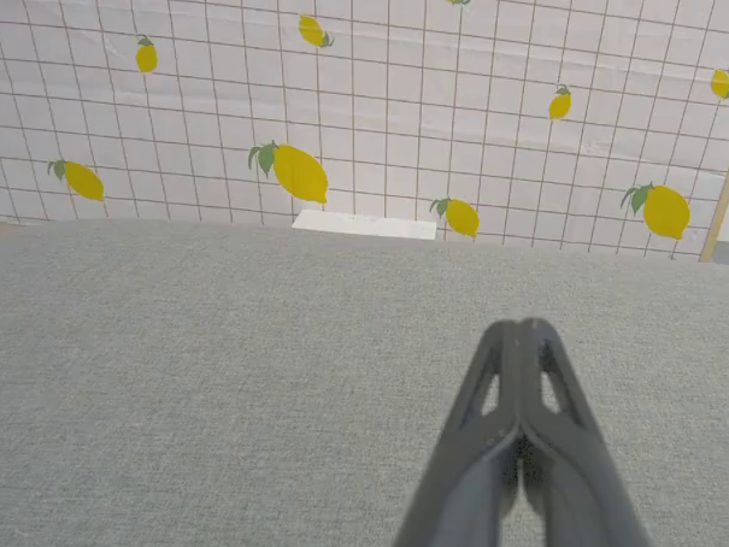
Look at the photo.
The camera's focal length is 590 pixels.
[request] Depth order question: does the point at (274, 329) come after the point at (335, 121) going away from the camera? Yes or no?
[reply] no
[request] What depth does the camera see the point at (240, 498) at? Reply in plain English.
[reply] Depth: 0.244 meters.
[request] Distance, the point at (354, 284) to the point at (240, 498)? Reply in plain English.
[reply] Roughly 0.170 meters in a straight line.
